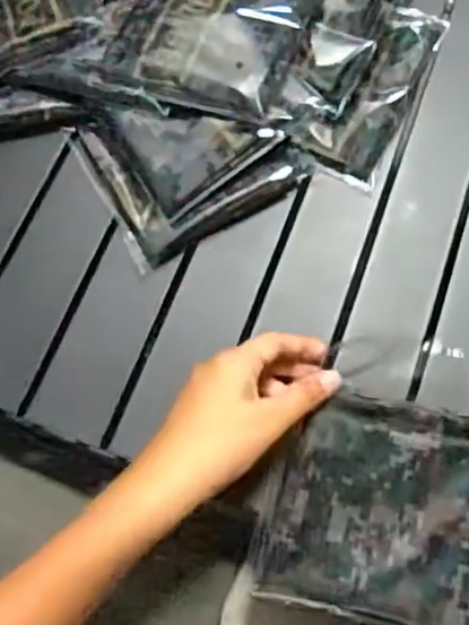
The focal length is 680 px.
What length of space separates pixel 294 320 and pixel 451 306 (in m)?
0.11

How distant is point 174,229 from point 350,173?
0.442 feet

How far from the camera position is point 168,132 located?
1.503ft

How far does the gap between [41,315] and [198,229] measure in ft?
0.40

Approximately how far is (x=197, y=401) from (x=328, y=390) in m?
0.08

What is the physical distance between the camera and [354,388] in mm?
453

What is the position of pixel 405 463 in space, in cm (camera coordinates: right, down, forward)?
(10.2, 8.9, 42.1)

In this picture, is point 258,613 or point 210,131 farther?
point 258,613

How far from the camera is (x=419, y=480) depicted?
16.60 inches

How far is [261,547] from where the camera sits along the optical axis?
0.44 metres

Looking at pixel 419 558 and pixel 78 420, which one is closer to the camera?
pixel 419 558

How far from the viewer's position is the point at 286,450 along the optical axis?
1.412 feet

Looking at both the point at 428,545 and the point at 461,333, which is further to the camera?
the point at 461,333

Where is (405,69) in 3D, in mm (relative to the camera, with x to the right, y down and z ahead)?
(128, -182, 489)

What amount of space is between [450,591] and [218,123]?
0.32 metres

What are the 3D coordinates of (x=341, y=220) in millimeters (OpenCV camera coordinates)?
(77, -66, 485)

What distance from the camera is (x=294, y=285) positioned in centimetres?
47.7

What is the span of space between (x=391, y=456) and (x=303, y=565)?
3.27 inches

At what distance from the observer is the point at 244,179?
1.556 ft

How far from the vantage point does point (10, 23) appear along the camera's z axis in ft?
1.59

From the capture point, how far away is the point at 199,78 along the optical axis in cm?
43.9
